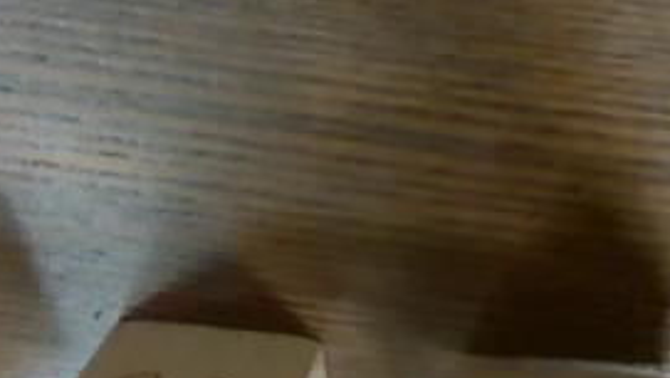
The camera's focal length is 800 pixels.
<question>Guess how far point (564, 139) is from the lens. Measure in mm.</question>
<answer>86 mm from the camera.</answer>
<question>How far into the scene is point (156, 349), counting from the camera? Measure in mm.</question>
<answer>Around 115 mm.</answer>
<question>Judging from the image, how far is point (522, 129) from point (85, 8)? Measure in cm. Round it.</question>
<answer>That's roughly 5 cm.</answer>
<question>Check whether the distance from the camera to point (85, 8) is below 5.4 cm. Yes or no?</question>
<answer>No</answer>
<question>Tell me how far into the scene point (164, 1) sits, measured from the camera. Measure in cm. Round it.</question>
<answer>About 9 cm from the camera.</answer>
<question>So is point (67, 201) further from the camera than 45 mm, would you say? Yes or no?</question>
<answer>Yes</answer>
